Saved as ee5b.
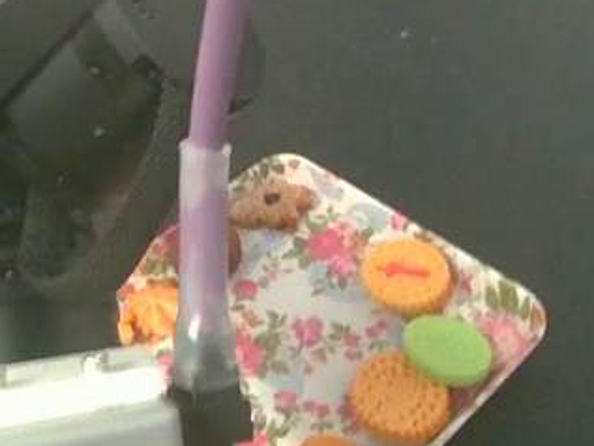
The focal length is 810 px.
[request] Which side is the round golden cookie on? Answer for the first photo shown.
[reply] right
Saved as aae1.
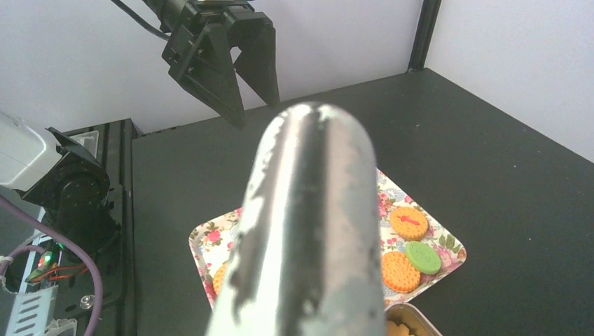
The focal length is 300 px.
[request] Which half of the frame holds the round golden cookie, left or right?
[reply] right
